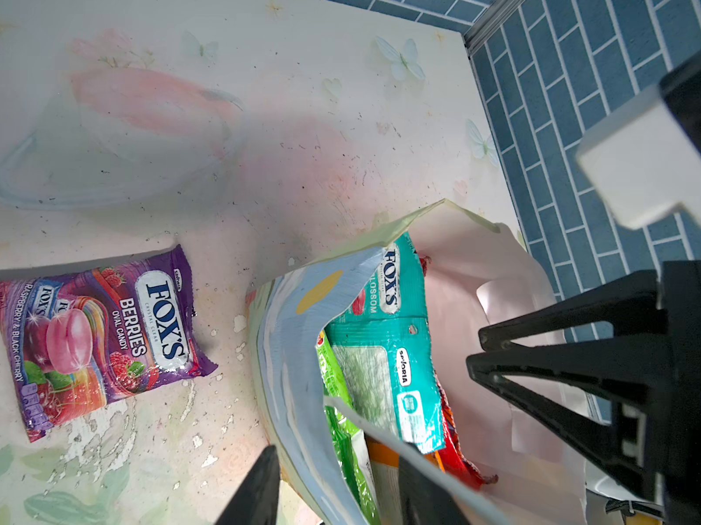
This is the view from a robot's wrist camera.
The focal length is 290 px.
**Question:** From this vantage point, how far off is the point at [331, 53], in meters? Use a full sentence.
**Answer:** The point at [331, 53] is at a depth of 0.502 m.

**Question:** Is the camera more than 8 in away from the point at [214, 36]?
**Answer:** Yes

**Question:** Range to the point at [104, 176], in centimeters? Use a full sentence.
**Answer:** Relative to the camera, the point at [104, 176] sits at a depth of 31.1 cm.

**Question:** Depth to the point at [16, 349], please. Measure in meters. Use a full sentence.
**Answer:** From the lens, the point at [16, 349] is about 0.232 m away.

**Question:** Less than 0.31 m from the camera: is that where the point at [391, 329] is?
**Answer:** Yes

